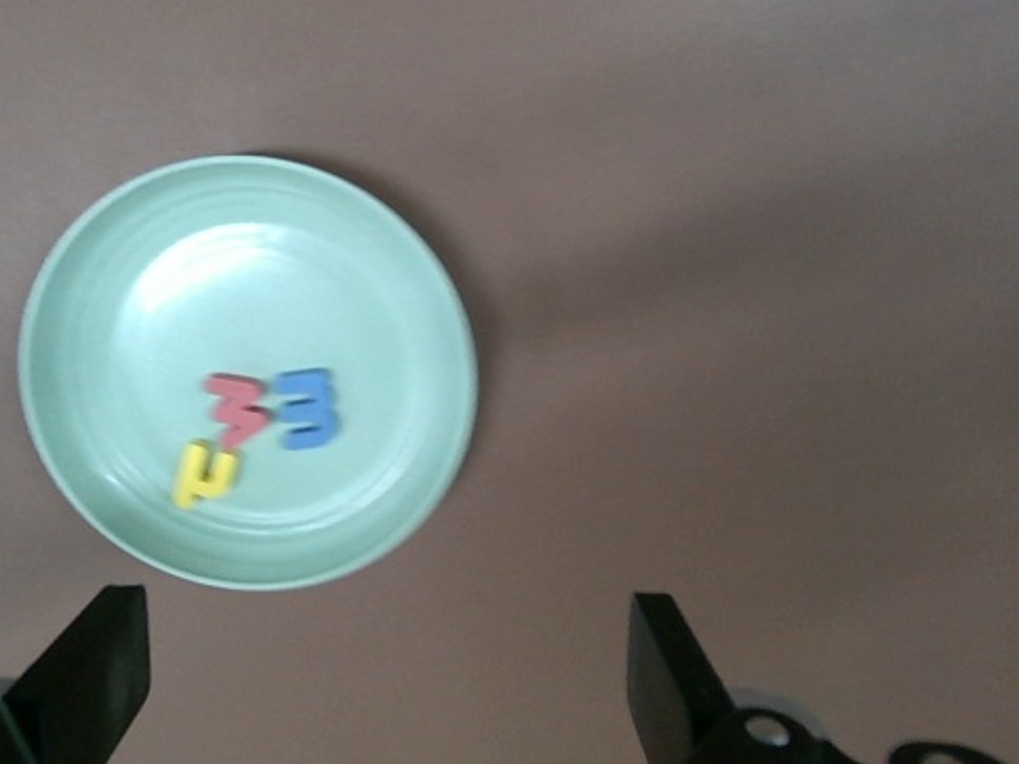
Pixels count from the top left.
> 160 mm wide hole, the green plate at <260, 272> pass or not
No
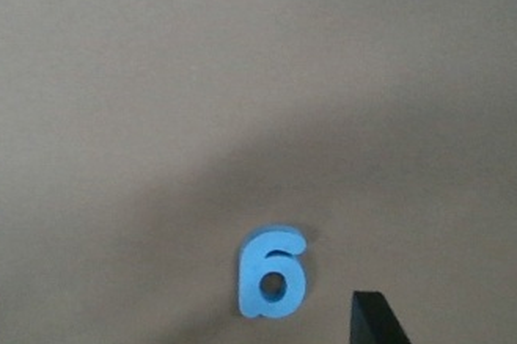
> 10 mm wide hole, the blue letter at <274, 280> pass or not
No
